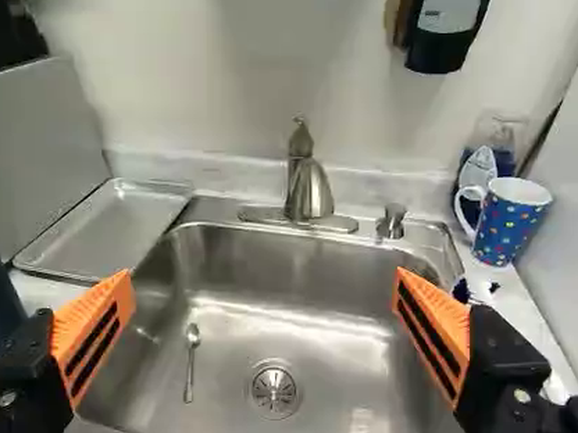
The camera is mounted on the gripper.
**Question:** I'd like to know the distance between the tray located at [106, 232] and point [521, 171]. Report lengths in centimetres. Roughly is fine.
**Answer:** Looks like 84 cm.

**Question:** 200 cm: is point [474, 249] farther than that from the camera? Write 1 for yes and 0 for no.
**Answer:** 0

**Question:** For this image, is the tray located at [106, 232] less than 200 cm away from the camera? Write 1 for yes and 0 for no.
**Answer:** 1

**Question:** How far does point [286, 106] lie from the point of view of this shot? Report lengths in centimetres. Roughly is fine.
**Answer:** Roughly 70 cm.

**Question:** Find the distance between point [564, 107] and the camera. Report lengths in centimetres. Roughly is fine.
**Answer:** It's roughly 56 cm from the lens.

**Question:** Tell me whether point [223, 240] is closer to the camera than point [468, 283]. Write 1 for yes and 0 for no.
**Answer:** 0

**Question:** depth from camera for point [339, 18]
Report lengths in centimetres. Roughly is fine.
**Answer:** About 59 cm from the camera.

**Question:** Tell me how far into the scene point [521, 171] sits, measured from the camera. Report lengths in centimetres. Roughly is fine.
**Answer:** Estimated at 67 cm.

